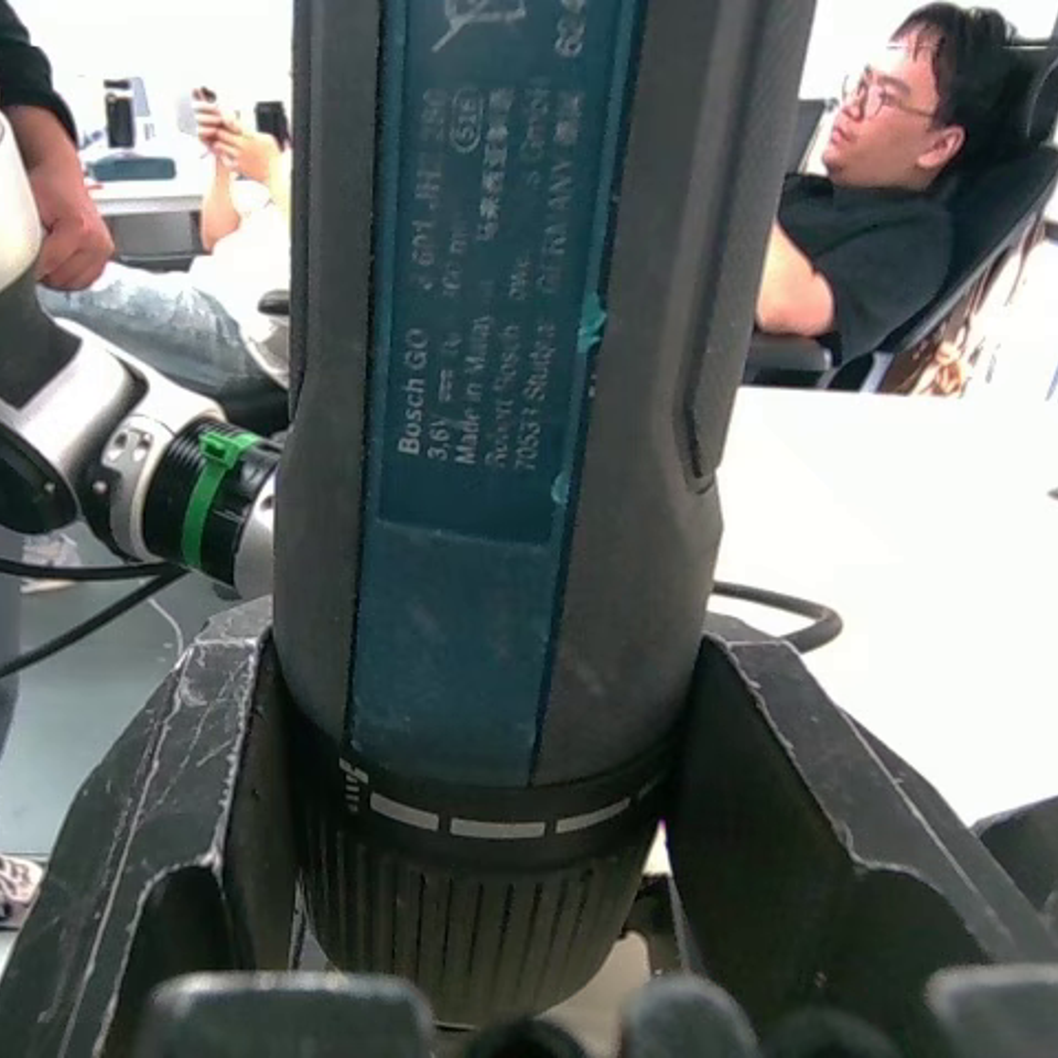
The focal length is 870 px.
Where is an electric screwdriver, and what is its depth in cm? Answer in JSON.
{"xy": [534, 188], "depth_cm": 5.7}
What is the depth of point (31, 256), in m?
0.28
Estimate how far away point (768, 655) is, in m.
0.08
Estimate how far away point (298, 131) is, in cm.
6.4
